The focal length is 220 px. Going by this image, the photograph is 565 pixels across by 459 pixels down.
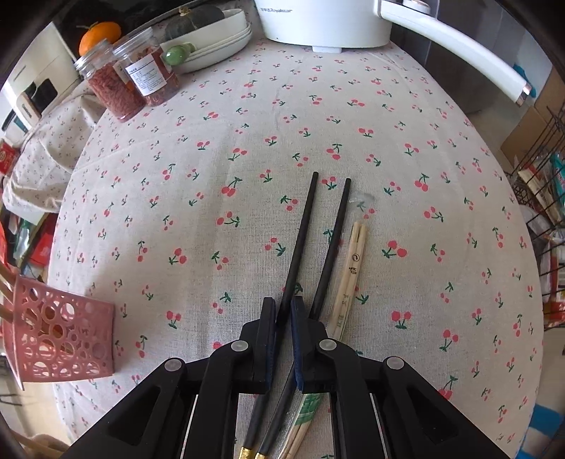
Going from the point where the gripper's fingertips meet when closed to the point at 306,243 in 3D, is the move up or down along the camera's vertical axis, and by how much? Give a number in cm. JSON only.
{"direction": "up", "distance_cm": 3.9}

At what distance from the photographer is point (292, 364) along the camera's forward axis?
0.114m

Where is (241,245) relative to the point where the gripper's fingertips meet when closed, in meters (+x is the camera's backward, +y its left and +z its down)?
(-0.012, 0.029, -0.038)

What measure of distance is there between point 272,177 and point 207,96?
161mm

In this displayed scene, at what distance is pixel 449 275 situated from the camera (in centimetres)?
11.6

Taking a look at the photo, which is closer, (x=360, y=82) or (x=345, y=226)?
(x=345, y=226)

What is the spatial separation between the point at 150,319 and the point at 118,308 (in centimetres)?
4.1

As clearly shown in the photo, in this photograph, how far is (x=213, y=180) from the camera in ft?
0.529

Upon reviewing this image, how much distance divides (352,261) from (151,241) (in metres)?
0.151

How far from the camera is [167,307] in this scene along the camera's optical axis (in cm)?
13.4

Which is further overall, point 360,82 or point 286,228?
point 360,82

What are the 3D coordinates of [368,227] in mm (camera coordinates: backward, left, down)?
(-135, -55, -14)

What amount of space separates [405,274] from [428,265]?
1.9 centimetres

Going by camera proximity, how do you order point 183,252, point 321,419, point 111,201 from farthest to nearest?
point 111,201 > point 183,252 > point 321,419

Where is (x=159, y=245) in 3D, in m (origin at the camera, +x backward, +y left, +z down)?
(-0.150, 0.097, -0.002)

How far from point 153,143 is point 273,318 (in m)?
0.223

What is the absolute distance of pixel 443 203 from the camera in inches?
5.18

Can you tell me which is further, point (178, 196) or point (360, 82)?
point (360, 82)

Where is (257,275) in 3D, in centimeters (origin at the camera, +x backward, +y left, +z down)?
(-13.4, 1.6, 1.7)

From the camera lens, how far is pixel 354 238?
0.133 m

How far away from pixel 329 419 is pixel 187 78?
16.49 inches

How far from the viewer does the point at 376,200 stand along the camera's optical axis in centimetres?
13.9

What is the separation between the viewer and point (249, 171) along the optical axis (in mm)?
159

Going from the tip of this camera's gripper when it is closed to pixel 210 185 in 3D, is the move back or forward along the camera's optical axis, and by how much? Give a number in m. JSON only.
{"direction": "forward", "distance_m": 0.030}

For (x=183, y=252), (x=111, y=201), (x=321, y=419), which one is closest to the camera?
(x=321, y=419)

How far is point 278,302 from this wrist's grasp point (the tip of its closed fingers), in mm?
7

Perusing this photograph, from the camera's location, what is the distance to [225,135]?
0.176 meters
